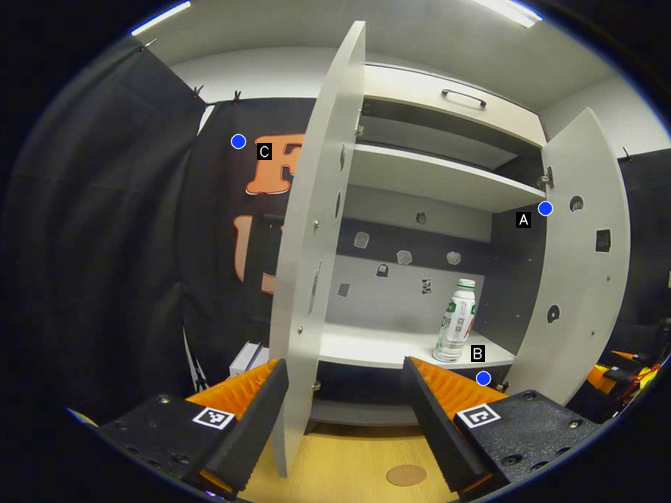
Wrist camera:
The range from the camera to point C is 87.1 centimetres.
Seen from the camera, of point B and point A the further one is point B.
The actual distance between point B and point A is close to 52.7 centimetres.
